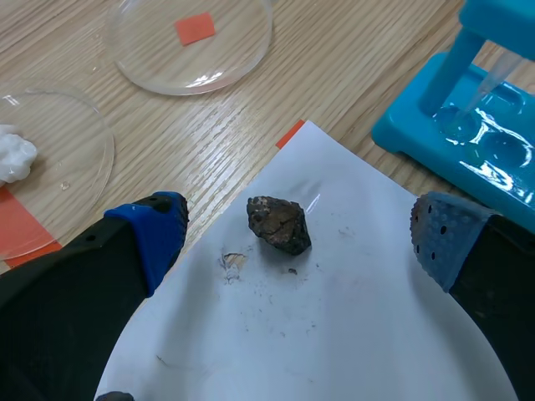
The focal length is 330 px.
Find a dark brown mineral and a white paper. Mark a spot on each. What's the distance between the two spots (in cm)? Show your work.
Dark brown mineral: pixel (278, 224), depth ~ 11.9 cm
White paper: pixel (351, 342), depth ~ 12.2 cm
Difference across the image ~ 5.2 cm
Depth difference = 12.2 - 11.9 = 0.3 cm
Distance = sqrt(difference across the image**2 + depth difference**2) = sqrt(5.2**2 + 0.3**2) = 5.2 cm
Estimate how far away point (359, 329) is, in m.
0.12
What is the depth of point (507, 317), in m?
0.08
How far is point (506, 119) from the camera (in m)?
0.14
